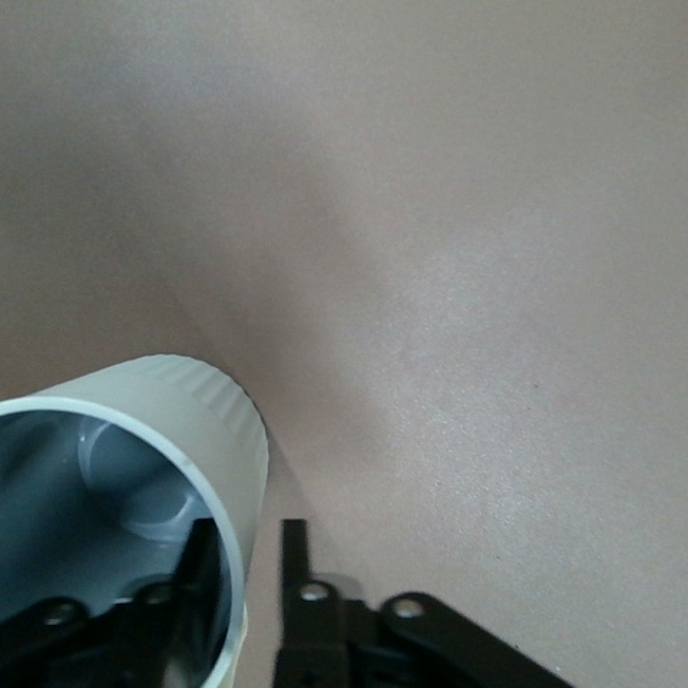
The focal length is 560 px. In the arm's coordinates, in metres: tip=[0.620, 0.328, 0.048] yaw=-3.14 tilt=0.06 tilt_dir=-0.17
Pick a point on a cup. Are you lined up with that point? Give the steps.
Cup: at (69, 490)
Spot straight below the gripper: (250, 548)
Offset right in the image ≈ -0.072 m
Offset up in the image ≈ 0.003 m
Image right, in the arm's axes = (cos(yaw), sin(yaw)) = (cos(-3.14), sin(-3.14)) = (-1.000, -0.002)
Image up, in the arm's axes = (-sin(yaw), cos(yaw)) = (0.002, -1.000)
Move = offset right * image right + offset up * image up = -0.072 * (-1.000, -0.002) + 0.003 * (0.002, -1.000) = (0.072, -0.003) m
Target = tip + move = (0.620, 0.328) + (0.072, -0.003) = (0.692, 0.325) m
Length of the move = sqrt(0.072^2 + (-0.003)^2) = 0.072 m
Lined up (within 0.02 m)? 0.072 >= 0.02, so no
